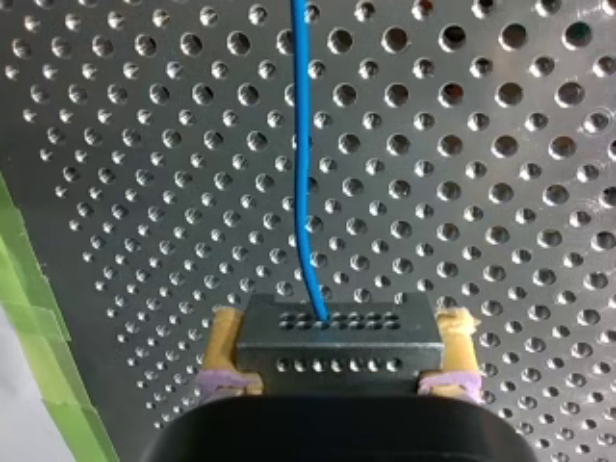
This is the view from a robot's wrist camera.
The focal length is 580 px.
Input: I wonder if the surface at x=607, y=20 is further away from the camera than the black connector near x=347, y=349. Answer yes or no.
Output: Yes.
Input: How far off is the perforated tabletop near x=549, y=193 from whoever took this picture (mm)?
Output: 224 mm.
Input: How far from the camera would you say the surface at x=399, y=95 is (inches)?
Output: About 8.7 in from the camera.
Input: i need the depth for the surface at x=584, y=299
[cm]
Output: About 24.3 cm from the camera.
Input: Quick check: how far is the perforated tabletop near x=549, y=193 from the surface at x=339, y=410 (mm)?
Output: The distance is about 170 mm.
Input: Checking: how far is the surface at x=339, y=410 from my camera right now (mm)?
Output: Close to 85 mm.
